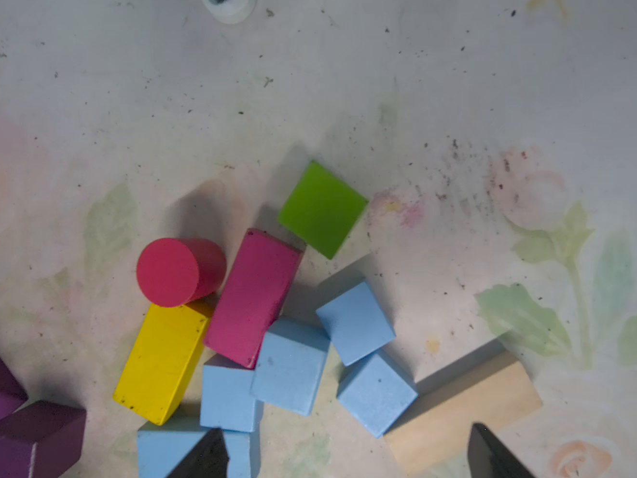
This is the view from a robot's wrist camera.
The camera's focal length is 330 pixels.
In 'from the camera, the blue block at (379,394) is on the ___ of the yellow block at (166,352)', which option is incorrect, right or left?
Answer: left
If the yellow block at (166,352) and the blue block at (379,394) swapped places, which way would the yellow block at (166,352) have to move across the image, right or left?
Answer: right
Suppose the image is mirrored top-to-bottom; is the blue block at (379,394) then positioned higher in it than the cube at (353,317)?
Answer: yes
